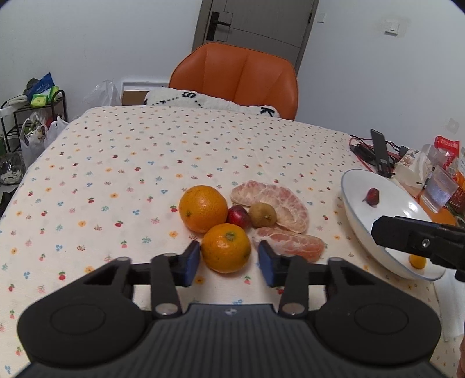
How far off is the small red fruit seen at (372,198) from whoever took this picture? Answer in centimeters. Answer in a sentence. The small red fruit seen at (372,198) lies at roughly 27.5 cm from the camera.
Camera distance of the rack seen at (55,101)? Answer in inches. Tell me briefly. The rack seen at (55,101) sits 42.7 in from the camera.
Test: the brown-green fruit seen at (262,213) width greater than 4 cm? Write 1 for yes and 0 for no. 0
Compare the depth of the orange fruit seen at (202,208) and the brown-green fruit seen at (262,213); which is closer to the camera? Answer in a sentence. In the depth comparison of the orange fruit seen at (202,208) and the brown-green fruit seen at (262,213), the closer one is the orange fruit.
